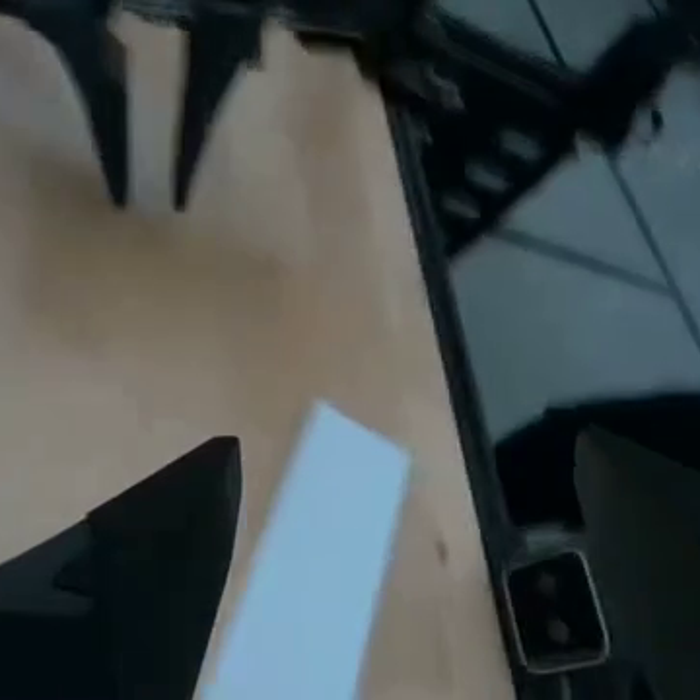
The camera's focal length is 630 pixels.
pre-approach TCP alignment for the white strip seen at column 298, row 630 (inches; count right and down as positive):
(-1.1, +4.6)
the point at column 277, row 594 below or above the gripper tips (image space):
below
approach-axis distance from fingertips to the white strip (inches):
3.3
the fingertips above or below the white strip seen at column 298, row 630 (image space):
above
